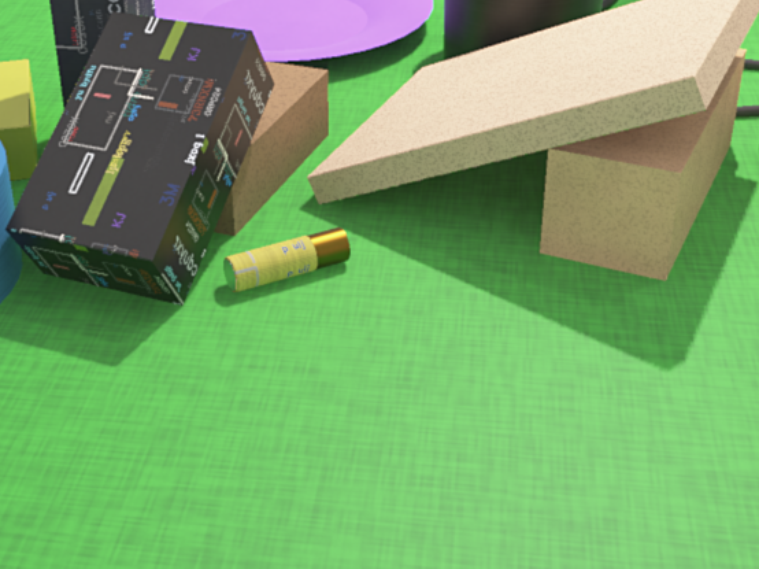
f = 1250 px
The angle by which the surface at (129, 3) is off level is 89 degrees.
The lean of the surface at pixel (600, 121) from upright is 0 degrees.
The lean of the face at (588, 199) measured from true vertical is 0 degrees.
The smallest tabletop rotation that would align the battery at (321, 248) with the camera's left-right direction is 29 degrees.
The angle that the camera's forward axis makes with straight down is 57 degrees.
